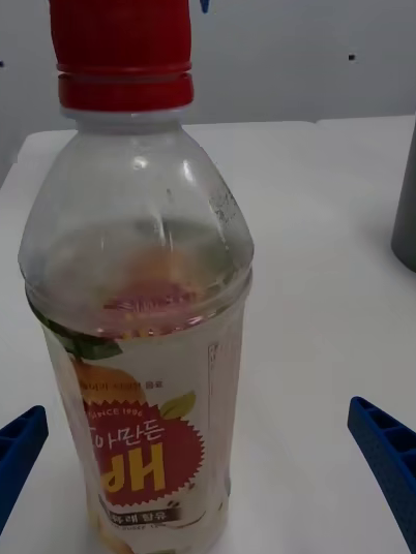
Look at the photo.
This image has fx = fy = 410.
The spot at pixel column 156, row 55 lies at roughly 8.6 centimetres from the camera.
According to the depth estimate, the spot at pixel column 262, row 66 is 124.5 centimetres from the camera.
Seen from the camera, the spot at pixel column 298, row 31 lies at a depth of 121.0 centimetres.
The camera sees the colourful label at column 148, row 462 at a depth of 12.9 centimetres.
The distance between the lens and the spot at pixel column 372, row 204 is 52.6 centimetres.
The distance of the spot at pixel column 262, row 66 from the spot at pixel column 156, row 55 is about 130.9 centimetres.
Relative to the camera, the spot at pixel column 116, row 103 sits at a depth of 8.8 centimetres.
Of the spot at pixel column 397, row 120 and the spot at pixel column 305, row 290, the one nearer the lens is the spot at pixel column 305, row 290.
